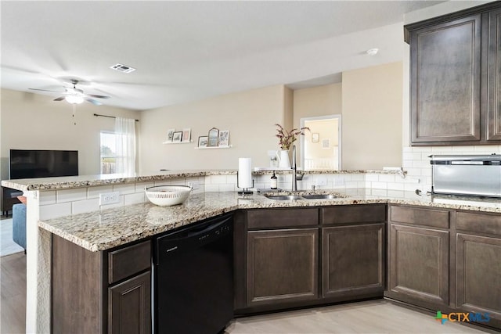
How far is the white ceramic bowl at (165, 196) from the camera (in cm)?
168.6
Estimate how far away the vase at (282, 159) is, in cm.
267.8
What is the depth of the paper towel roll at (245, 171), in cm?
220.1
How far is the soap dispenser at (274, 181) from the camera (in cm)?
239.5
